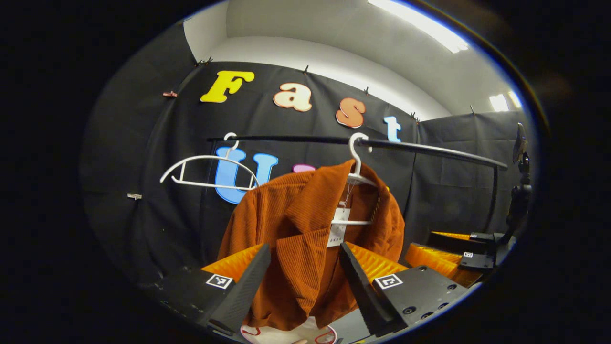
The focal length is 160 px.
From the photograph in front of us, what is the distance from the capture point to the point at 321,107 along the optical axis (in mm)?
795

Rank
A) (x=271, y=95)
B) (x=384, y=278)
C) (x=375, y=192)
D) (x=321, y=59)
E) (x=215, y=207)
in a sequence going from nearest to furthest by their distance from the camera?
(x=384, y=278)
(x=375, y=192)
(x=215, y=207)
(x=271, y=95)
(x=321, y=59)

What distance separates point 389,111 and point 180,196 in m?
1.446

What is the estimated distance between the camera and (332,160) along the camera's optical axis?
0.769 metres

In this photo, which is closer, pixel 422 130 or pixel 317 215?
pixel 317 215

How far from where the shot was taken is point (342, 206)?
0.260 meters

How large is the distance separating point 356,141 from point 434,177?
820mm

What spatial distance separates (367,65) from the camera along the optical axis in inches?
56.93

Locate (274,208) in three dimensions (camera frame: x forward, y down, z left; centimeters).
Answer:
(19.5, 5.2, 4.2)

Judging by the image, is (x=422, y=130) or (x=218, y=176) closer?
(x=218, y=176)

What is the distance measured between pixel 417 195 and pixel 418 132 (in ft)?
1.596

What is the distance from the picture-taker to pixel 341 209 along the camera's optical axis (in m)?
0.249

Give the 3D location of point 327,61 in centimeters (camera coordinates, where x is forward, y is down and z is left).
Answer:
(134.2, -152.2, -25.9)

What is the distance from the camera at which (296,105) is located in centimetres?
75.8

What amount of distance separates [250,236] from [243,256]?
0.062 m

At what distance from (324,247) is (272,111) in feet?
2.459

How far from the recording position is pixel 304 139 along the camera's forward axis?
11.77 inches

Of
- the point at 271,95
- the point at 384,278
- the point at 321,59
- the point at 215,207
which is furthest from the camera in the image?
the point at 321,59

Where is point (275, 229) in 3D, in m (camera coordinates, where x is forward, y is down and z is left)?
(0.195, 0.087, 0.042)

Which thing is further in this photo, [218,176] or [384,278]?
[218,176]

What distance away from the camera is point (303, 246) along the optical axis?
0.183m

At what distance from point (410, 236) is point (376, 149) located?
0.679 metres

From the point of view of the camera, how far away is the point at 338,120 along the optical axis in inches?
31.64
